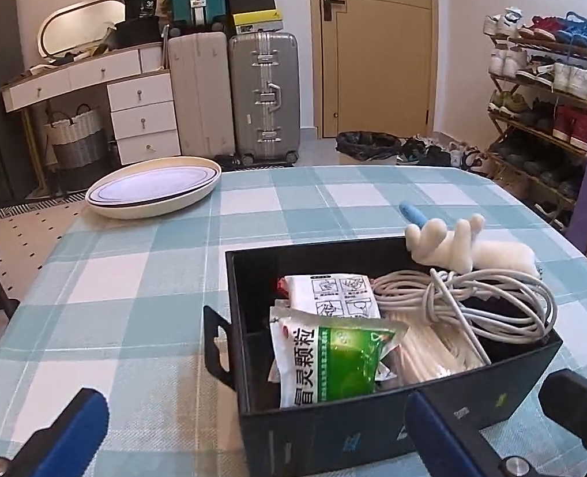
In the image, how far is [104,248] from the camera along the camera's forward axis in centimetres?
36.4

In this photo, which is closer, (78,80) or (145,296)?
(145,296)

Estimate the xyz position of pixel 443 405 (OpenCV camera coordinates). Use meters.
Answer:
(0.048, 0.049, 0.093)

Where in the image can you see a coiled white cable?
(479,303)

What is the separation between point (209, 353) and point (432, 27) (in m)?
2.719

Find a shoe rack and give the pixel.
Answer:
[548,95]

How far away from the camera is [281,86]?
1.720 metres

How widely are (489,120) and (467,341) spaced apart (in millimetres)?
2197

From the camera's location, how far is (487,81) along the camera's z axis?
1.813 metres

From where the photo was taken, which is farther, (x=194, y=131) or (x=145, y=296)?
(x=194, y=131)

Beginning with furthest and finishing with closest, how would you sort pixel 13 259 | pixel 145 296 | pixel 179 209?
pixel 13 259
pixel 179 209
pixel 145 296

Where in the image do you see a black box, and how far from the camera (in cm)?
[352,427], 13.7 cm

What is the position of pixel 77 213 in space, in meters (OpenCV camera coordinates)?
(-1.059, -0.158, 1.523)

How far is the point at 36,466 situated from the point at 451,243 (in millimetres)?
219

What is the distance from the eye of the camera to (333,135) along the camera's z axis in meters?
2.434

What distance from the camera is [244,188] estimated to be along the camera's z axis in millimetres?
502

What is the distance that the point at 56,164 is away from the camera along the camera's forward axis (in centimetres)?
174.3

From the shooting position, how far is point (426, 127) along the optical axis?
2504 mm

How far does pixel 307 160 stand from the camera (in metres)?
2.016

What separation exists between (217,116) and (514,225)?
1.625 m
